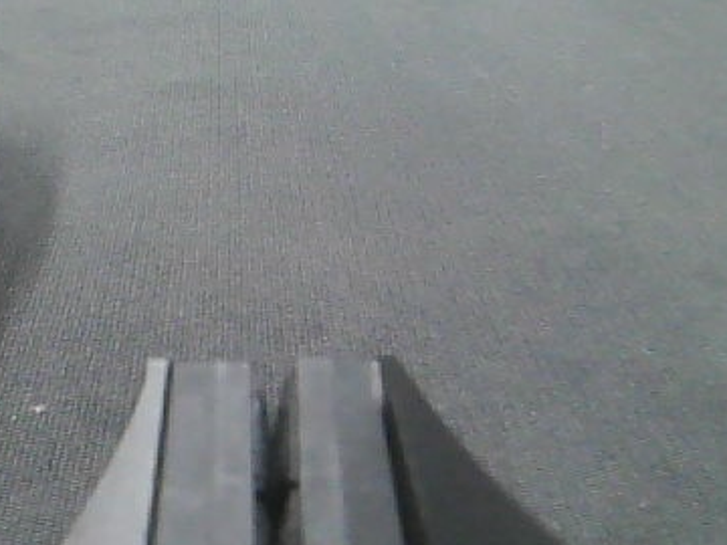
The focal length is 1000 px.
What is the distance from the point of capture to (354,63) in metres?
0.620

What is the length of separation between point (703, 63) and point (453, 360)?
365 mm

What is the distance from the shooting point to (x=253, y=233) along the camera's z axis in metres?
0.426

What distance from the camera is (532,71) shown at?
0.611 m

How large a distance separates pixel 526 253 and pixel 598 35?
1.018ft

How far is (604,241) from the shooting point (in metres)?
0.432

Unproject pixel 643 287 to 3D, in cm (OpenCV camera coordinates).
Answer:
(10.6, 0.5, 40.1)

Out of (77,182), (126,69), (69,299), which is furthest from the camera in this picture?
(126,69)

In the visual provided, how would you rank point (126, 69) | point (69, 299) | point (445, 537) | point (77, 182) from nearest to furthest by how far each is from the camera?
point (445, 537) < point (69, 299) < point (77, 182) < point (126, 69)

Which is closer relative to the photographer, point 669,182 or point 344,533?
point 344,533

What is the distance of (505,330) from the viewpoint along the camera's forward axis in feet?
1.223

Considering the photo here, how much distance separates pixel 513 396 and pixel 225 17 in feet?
1.480

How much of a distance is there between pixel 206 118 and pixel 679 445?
1.017 ft

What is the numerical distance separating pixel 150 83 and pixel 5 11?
0.701 feet

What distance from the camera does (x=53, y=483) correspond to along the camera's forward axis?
0.289m

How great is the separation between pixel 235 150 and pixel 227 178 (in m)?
0.033

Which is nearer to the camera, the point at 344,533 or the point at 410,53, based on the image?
the point at 344,533

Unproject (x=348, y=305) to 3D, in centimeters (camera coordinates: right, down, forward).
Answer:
(-0.6, 1.2, 38.0)

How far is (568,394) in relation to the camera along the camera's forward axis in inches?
13.47

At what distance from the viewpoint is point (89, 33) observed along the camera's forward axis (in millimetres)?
666

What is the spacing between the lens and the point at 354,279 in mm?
396

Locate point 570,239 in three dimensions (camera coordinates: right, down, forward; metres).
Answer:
(0.086, -0.015, 0.432)

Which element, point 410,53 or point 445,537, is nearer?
point 445,537
